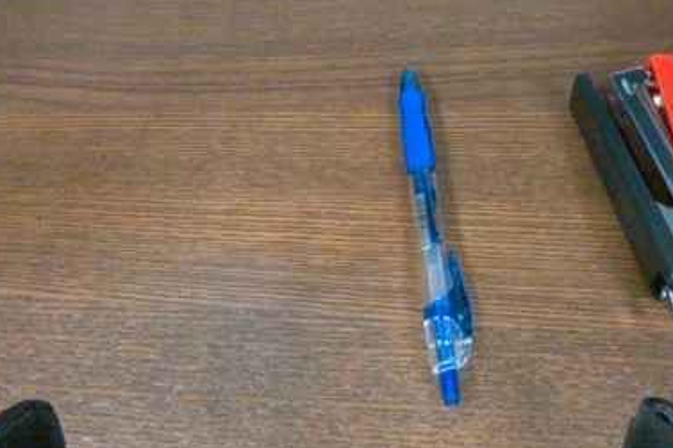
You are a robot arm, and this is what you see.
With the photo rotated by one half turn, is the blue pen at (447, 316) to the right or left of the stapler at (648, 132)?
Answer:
right
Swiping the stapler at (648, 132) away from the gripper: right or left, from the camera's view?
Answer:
right
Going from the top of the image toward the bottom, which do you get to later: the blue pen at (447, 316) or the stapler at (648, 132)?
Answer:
the blue pen
